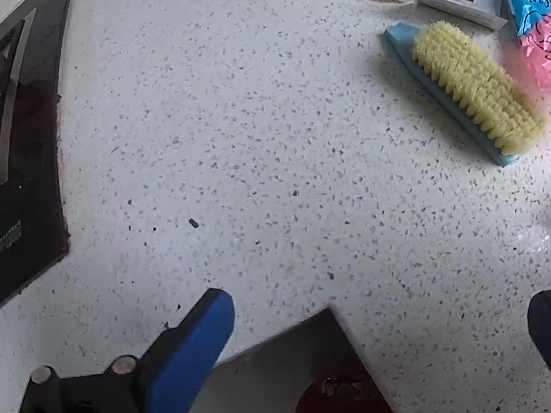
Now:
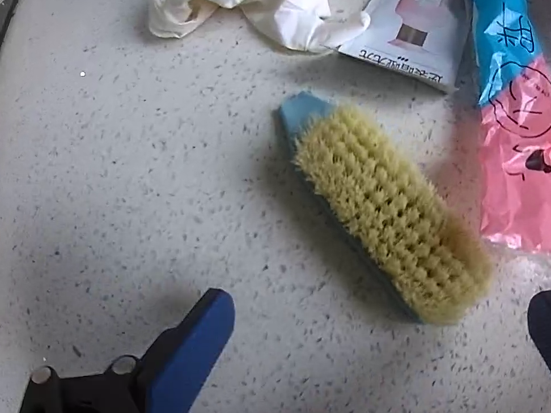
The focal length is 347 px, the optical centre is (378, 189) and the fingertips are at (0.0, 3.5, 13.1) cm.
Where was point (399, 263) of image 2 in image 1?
[491, 108]
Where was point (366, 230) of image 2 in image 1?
[469, 88]
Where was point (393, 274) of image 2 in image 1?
[488, 115]
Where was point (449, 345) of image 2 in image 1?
[521, 183]
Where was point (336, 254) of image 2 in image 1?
[438, 120]
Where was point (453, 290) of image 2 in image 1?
[525, 127]
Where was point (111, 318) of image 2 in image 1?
[241, 182]
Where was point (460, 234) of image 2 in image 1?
[524, 96]
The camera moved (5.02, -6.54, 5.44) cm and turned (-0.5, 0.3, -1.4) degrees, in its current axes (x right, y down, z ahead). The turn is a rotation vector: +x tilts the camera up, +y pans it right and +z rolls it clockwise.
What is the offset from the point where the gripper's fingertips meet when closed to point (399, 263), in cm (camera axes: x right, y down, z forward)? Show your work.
Same point in image 1: (491, 108)
Lens distortion: small
Corrected for the turn = (491, 108) rotated by (0.5, -0.3, 1.4) degrees = (491, 108)
Disparity in y = 108 - 263 = -155 px
Pixels from centre = 108 - 189 = -81 px
Depth = (focal length · move down - pixels from centre · move ahead) / disparity = (347 · (-6.54) - (-81) · 5.44) / (-155) = (-2269.38 - (-440.64)) / (-155) = -1828.74 / (-155) = 11.8 cm
Right of the camera = (x - centre x) · depth / focal length = (399 - 378) · 11.8 / 347 = 0.7 cm
Down from the camera = (y - centre y) · depth / focal length = (263 - 189) · 11.8 / 347 = 2.5 cm
From the fingertips = (right, down, depth) - fingertips = (0.7, 2.5, 11.8) - (0.0, 3.5, 13.1) = (0.7, -1.0, -1.3) cm
Between the fingers? maybe
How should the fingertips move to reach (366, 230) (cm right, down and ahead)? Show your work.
Same point in image 1: (469, 88)
Lens distortion: small
Corrected for the turn = (469, 88) rotated by (0.5, -0.3, 1.4) degrees = (470, 87)
Disparity in y = 87 - 230 = -143 px
Pixels from centre = 87 - 189 = -102 px
Depth = (focal length · move down - pixels from centre · move ahead) / disparity = (347 · (-6.54) - (-102) · 5.44) / (-143) = (-2269.38 - (-554.88)) / (-143) = -1714.5 / (-143) = 12.0 cm
Right of the camera = (x - centre x) · depth / focal length = (366 - 378) · 12.0 / 347 = -0.4 cm
Down from the camera = (y - centre y) · depth / focal length = (230 - 189) · 12.0 / 347 = 1.4 cm
From the fingertips = (right, down, depth) - fingertips = (-0.4, 1.4, 12.0) - (0.0, 3.5, 13.1) = (-0.4, -2.1, -1.1) cm
Between the fingers? no
